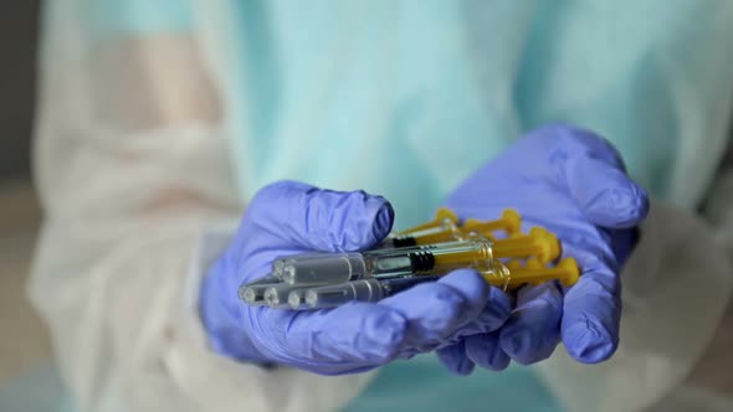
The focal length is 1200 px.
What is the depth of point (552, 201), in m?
0.62
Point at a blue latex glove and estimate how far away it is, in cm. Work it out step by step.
Position in the image: (344, 323)
Edges: (213, 268), (503, 320)
Size in the image = sqrt((503 - 213)^2 + (320 - 268)^2) = 295 px
Actual size: about 12.4 cm
Distance from the camera = focal length * actual size / size in the image = 1200 * 12.4 / 295 = 50.4 cm
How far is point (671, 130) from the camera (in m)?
0.72
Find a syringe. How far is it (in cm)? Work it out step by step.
Position in the image: (405, 283)
Edges: (288, 298), (577, 268)
Size in the image = sqrt((577 - 288)^2 + (298 - 268)^2) = 291 px
Actual size: about 12.1 cm
Distance from the camera = focal length * actual size / size in the image = 1200 * 12.1 / 291 = 49.9 cm
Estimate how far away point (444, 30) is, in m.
0.68
